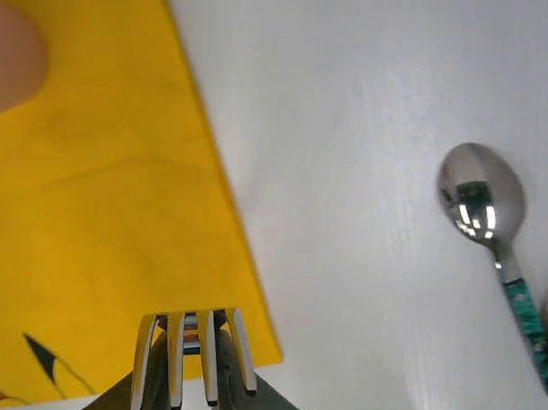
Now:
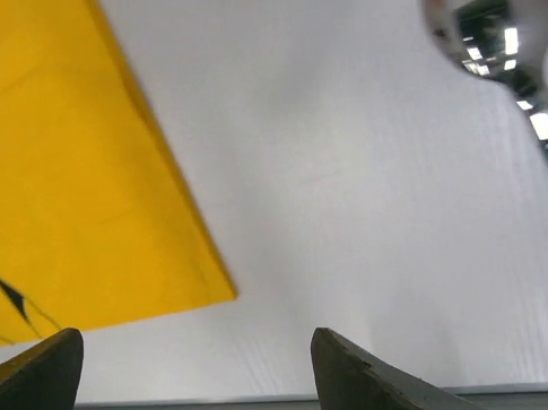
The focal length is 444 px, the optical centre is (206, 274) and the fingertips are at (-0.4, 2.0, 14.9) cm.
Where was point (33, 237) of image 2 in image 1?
[86, 304]
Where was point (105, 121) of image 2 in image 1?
[193, 208]
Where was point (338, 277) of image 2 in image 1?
[364, 352]
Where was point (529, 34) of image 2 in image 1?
[503, 217]
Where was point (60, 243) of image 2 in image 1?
[114, 310]
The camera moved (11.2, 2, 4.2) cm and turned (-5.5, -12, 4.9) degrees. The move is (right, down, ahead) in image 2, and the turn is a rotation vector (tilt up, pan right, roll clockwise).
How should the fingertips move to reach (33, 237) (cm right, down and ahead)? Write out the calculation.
In image 1: (86, 304)
Lens distortion: small
Corrected for the turn = (86, 304) rotated by (5.5, 12, -4.9) degrees = (183, 267)
Disparity in x = 183 - 33 = 150 px
Pixels from centre = 183 - 206 = -23 px
Depth = (focal length * move right - pixels from centre * move ahead) / disparity = (444 * 11.2 - (-23) * 4.2) / 150 = (4972.8 - (-96.6)) / 150 = 5069.4 / 150 = 33.8 cm
Right of the camera ≈ -13.3 cm
Down from the camera ≈ -2.9 cm
From the fingertips = (right, down, depth) - fingertips = (-13.3, -2.9, 33.8) - (-0.4, 2.0, 14.9) = (-12.9, -4.9, 18.9) cm
Would closing now pinch that exact spot? no
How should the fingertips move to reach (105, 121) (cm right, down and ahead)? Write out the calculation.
In image 1: (193, 208)
Lens distortion: small
Corrected for the turn = (193, 208) rotated by (5.5, 12, -4.9) degrees = (280, 160)
Disparity in x = 280 - 105 = 175 px
Pixels from centre = 280 - 206 = 74 px
Depth = (focal length * move right - pixels from centre * move ahead) / disparity = (444 * 11.2 - 74 * 4.2) / 175 = (4972.8 - 310.8) / 175 = 4662 / 175 = 26.6 cm
Right of the camera = (x - centre x) * depth / focal length = (105 - 206) * 26.6 / 444 = -6.1 cm
Down from the camera = (y - centre y) * depth / focal length = (121 - 274) * 26.6 / 444 = -9.2 cm
From the fingertips = (right, down, depth) - fingertips = (-6.1, -9.2, 26.6) - (-0.4, 2.0, 14.9) = (-5.7, -11.2, 11.7) cm
Would closing now pinch that exact spot? no
